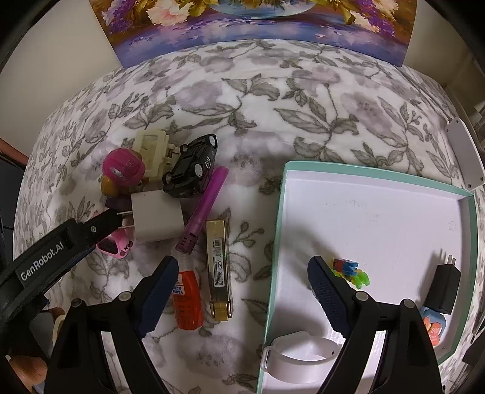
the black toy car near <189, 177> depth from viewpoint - 13 centimeters
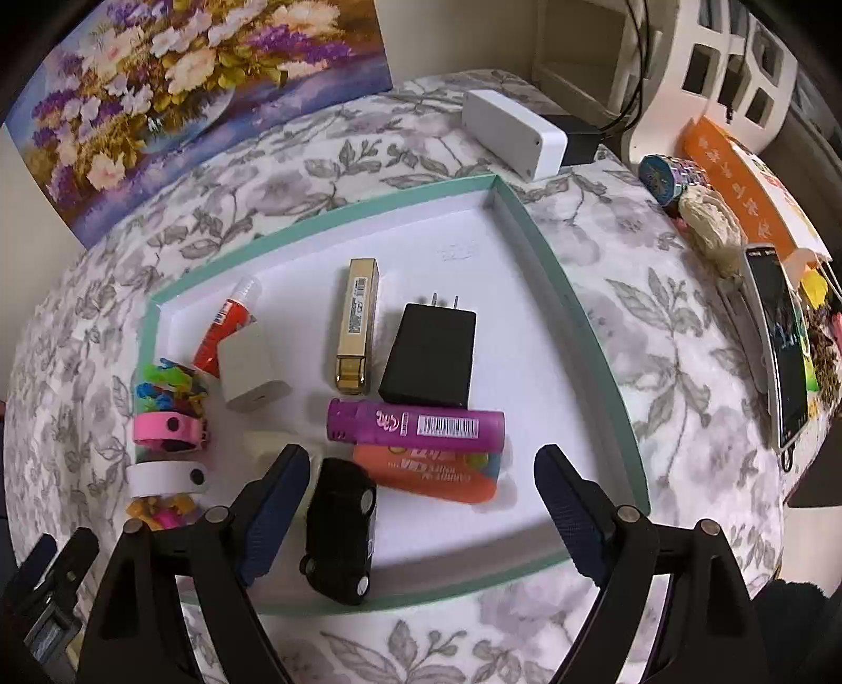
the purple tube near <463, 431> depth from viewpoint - 13 centimeters
